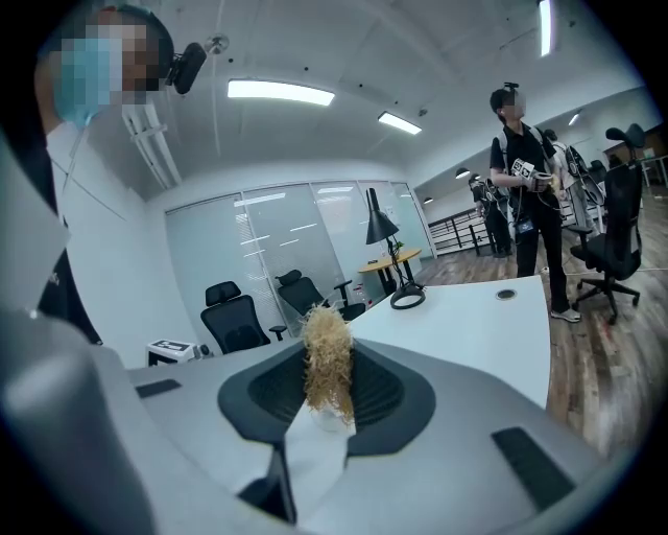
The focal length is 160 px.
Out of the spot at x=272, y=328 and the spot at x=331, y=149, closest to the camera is the spot at x=272, y=328.
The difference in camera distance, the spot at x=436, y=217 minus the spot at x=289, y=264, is seven feet.
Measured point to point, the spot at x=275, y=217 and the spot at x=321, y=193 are three feet apart.
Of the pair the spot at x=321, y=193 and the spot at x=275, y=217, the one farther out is the spot at x=321, y=193.
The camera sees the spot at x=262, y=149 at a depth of seven feet.
